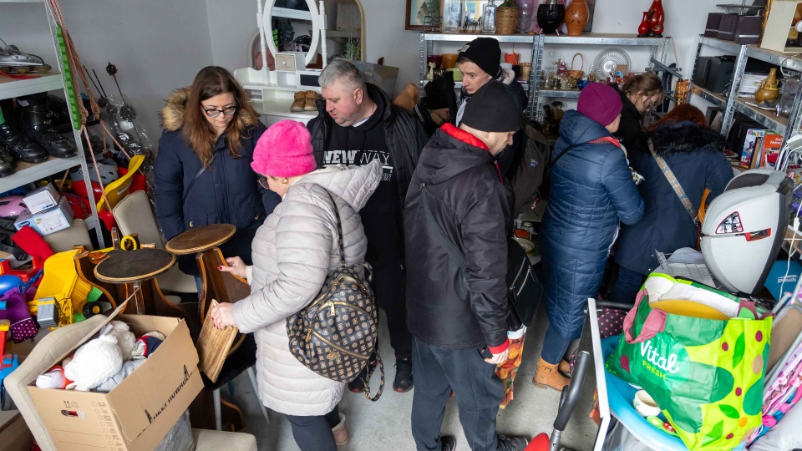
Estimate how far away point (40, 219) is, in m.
2.279
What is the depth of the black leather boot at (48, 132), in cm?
237.3
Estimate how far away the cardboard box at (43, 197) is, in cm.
227.1
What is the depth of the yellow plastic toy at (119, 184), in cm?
275.2
